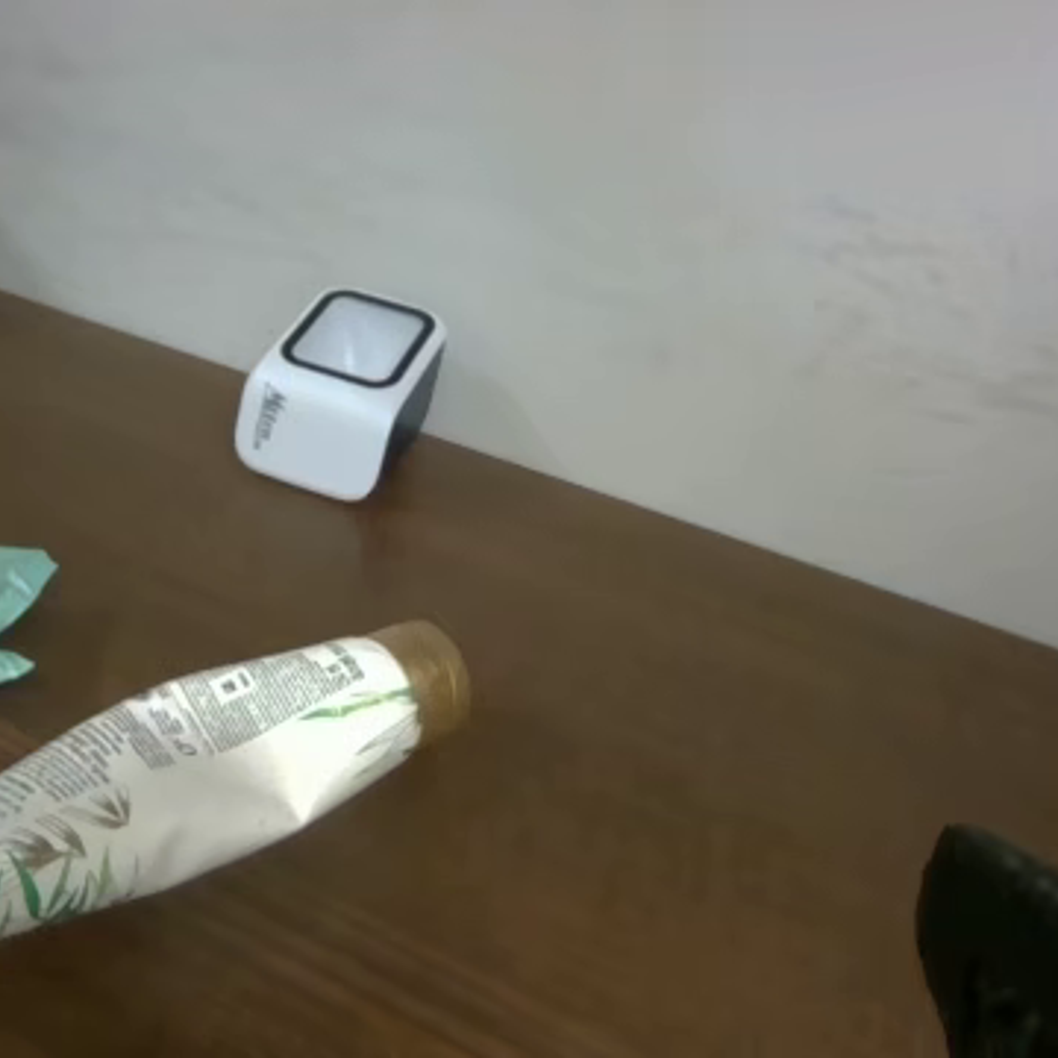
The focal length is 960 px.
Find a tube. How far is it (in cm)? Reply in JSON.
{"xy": [233, 753], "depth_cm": 30.3}
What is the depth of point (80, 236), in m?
0.713
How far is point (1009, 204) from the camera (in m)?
0.501
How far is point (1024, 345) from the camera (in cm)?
52.4
